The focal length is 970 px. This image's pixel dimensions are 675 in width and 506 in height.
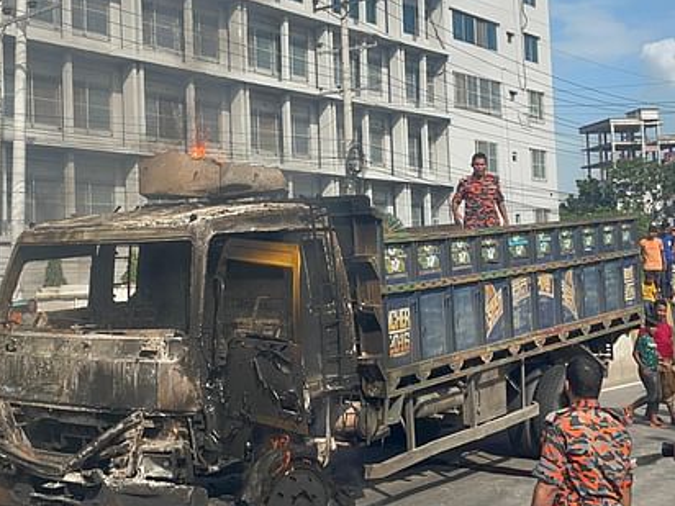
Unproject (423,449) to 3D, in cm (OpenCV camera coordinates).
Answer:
(69, 160, 808)

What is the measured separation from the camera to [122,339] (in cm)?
642

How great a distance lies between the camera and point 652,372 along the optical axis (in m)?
11.8

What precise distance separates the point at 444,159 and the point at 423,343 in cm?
4109

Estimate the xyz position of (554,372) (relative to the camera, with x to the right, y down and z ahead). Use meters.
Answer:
(2.11, 1.17, 9.78)

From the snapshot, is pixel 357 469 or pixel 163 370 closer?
pixel 163 370

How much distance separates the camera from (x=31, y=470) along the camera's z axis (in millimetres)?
6339

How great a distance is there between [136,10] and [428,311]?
2634 cm

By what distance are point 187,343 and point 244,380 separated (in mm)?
532

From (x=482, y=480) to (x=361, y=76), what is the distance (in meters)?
35.9

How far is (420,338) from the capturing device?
7.99 m

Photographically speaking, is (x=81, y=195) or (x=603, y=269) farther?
(x=81, y=195)

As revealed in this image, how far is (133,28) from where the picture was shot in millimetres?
32063

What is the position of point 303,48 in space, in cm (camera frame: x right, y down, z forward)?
(-143, -867, 4095)

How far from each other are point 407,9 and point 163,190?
130 feet

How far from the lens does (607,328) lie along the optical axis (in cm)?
1078

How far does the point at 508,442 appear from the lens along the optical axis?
10.1 m

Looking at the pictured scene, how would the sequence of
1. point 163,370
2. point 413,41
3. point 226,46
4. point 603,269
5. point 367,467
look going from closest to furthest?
point 163,370, point 367,467, point 603,269, point 226,46, point 413,41

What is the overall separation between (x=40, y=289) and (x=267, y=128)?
1280 inches

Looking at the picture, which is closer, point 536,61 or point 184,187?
point 184,187

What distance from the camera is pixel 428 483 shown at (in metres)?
8.94

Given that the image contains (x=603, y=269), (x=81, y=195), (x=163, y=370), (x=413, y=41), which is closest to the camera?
(x=163, y=370)

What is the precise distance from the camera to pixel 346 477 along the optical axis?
7774mm
